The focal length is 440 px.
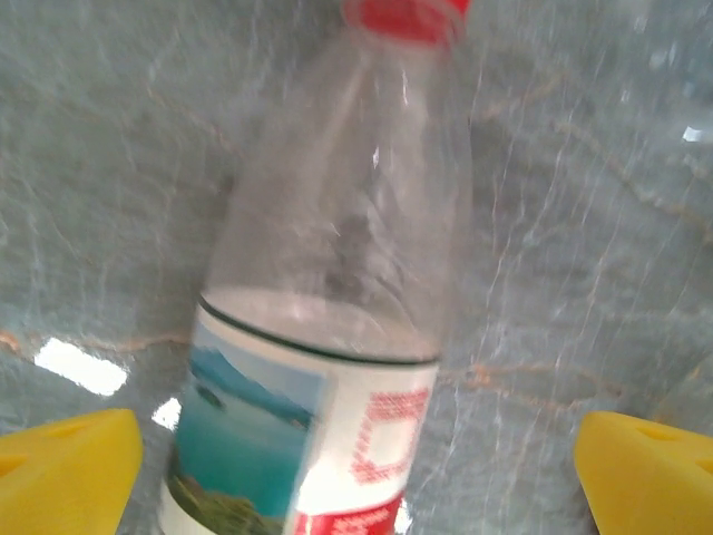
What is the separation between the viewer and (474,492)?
0.586 ft

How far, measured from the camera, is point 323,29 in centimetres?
14.0

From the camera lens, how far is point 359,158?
14.9cm

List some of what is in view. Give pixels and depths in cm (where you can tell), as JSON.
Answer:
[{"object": "red-capped bottle", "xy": [334, 279], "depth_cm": 15.3}, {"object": "paper label", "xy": [292, 437]}, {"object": "grey table", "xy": [579, 223], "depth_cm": 17.2}]

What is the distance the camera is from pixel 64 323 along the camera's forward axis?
135mm

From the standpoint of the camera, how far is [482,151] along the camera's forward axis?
0.158 m

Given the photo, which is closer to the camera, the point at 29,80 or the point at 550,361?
the point at 29,80

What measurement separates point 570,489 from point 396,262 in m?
0.132

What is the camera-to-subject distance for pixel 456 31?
150 millimetres

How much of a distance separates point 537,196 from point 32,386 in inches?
7.27

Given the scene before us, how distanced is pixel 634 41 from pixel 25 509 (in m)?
0.223

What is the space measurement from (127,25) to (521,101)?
0.132 meters

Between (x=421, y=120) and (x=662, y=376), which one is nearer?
(x=421, y=120)

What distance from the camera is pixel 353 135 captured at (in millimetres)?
147

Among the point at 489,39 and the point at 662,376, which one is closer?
the point at 489,39

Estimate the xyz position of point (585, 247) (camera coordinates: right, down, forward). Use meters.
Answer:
(0.094, -0.008, 0.174)

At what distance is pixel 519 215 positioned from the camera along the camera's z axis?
16.5 cm

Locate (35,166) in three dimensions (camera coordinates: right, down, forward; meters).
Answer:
(-0.093, -0.030, 0.127)
